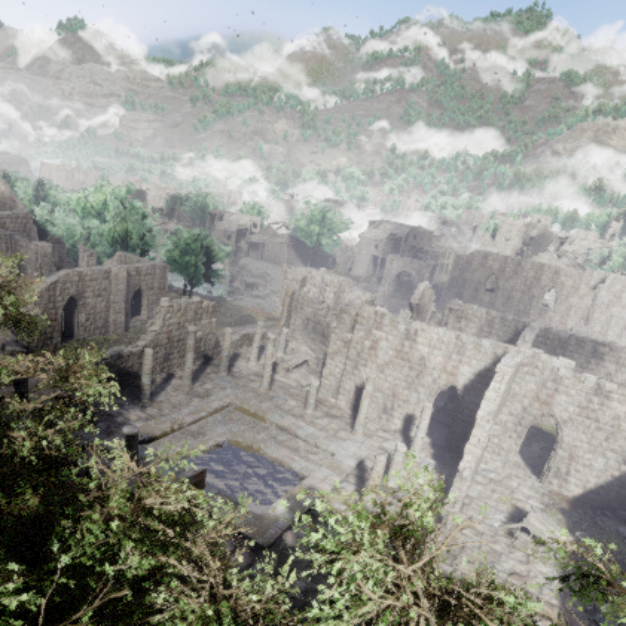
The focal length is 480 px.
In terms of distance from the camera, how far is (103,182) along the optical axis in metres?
61.1

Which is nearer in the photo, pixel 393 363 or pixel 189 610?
pixel 189 610

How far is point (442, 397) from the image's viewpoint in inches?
1407

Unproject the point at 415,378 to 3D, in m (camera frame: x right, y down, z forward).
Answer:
(6.14, 4.02, 28.53)

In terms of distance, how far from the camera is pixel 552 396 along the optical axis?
2490 cm

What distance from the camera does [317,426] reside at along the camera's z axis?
27769 millimetres

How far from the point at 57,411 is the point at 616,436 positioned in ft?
82.5

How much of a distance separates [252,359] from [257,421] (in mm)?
8564

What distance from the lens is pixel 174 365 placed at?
31536 mm

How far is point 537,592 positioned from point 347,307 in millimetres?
17768

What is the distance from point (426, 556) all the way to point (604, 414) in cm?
2394

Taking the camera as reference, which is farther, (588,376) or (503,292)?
(503,292)

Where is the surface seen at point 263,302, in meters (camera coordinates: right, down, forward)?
(-7.55, -1.35, 73.04)

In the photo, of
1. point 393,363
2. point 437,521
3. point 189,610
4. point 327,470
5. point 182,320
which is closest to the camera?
point 189,610

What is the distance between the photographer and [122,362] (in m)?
27.5

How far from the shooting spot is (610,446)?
939 inches

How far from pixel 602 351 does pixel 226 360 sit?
81.9ft

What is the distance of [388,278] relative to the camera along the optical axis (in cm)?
8127

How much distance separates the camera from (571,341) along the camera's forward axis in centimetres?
3282

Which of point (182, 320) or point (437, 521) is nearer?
point (437, 521)

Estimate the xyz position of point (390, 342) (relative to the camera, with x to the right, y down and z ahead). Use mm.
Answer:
(4674, 1903, 29042)

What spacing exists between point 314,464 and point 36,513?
1888 cm

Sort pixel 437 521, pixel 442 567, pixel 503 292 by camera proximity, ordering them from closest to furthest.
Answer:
1. pixel 442 567
2. pixel 437 521
3. pixel 503 292
